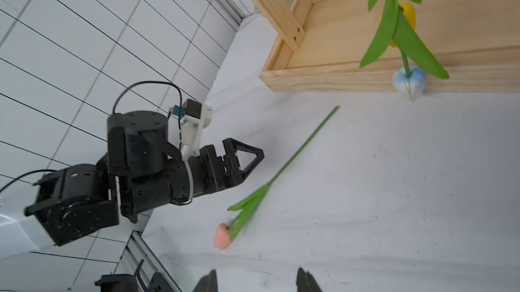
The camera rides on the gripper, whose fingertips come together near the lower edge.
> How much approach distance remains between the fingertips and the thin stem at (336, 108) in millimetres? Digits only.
352
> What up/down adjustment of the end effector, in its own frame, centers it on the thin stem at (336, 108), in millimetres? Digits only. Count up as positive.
-53
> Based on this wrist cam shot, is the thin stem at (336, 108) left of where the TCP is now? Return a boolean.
False
